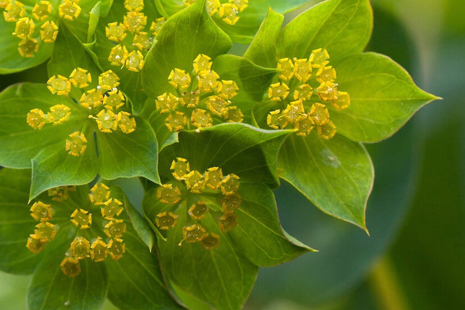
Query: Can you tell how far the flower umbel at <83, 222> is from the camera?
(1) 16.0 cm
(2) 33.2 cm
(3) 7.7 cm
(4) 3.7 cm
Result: 1
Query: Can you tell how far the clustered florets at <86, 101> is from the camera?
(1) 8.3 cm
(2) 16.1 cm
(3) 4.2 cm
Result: 2
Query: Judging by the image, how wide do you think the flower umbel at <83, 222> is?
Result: 1.0 cm
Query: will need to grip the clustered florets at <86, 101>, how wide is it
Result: 1.1 cm
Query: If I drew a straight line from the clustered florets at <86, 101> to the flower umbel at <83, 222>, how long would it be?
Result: 1.4 cm
